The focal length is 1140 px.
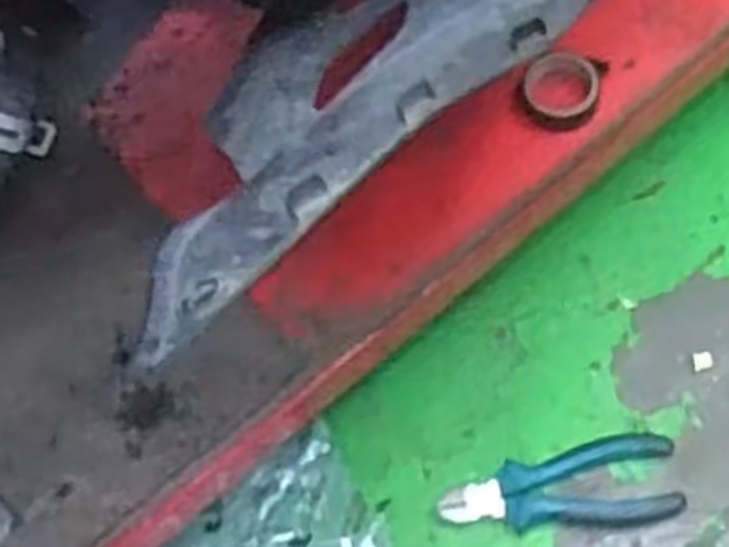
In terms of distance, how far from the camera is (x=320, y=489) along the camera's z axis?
2.405ft

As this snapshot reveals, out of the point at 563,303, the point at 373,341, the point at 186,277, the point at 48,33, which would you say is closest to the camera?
the point at 186,277

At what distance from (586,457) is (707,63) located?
0.876ft

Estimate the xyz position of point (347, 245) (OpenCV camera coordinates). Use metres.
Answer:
(-0.008, -0.017, 0.675)

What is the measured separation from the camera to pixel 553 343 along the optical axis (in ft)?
2.581

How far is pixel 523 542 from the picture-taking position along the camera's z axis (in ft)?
2.401

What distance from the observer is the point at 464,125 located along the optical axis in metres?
0.685

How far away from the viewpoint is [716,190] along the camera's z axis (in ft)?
2.641

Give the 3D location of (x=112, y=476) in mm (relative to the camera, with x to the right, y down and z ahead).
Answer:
(-131, 107, 647)

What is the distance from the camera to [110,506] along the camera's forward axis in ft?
2.100

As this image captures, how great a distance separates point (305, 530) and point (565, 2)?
0.390 metres

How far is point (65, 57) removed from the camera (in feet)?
1.625

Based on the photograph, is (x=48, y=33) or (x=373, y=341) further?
(x=373, y=341)

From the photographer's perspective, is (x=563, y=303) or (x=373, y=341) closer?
(x=373, y=341)

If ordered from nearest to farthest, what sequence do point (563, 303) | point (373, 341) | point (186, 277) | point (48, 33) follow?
1. point (186, 277)
2. point (48, 33)
3. point (373, 341)
4. point (563, 303)

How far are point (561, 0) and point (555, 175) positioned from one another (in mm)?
236

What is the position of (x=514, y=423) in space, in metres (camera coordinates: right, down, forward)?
(0.102, 0.100, 0.768)

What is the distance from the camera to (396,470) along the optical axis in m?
0.765

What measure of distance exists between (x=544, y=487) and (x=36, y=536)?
29.9cm

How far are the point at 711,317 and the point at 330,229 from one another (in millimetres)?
281

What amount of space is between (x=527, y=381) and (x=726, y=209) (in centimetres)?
19.2

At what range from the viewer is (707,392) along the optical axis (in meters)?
0.750
